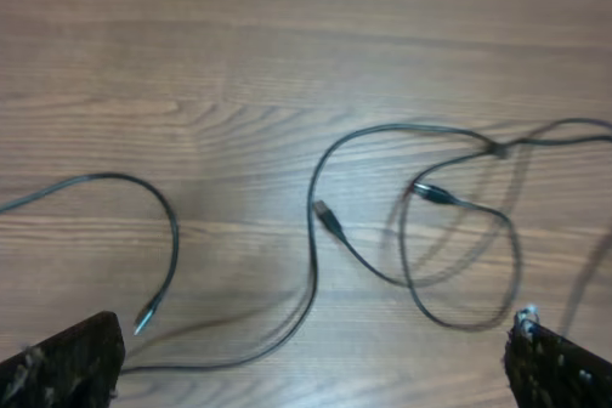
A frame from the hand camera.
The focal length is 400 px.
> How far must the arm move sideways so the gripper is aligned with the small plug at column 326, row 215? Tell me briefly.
Close to 8 mm right.
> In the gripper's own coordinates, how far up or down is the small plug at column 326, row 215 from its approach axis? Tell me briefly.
The gripper should go 133 mm down.
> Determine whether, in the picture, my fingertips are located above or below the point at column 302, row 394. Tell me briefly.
In the picture, the fingertips are above the point at column 302, row 394.
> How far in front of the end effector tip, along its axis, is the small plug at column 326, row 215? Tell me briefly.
Around 301 mm forward.
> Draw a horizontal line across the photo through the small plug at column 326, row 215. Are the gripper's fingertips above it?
No.
